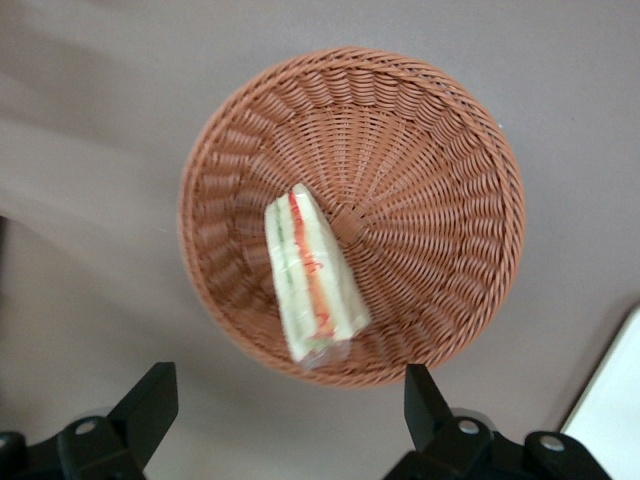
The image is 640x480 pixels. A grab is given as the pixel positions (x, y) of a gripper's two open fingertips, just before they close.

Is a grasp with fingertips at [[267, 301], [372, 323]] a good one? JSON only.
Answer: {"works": true}

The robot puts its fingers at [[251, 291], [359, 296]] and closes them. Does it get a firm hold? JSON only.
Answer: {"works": false, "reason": "slips"}

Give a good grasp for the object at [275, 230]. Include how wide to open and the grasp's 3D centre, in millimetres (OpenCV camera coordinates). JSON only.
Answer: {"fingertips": [[271, 325], [362, 286]], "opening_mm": 81, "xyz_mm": [-6, 48, 305]}

